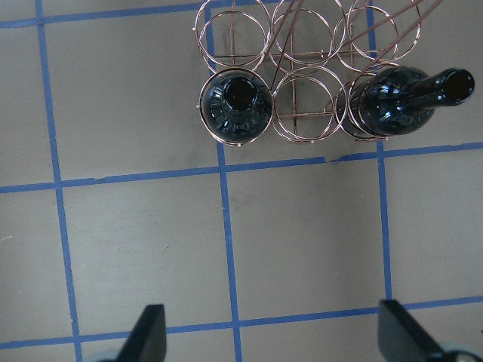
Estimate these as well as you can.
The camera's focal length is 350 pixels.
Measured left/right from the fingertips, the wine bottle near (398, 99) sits 14cm right.
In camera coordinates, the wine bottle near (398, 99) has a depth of 34cm.
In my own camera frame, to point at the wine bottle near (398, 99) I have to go up.
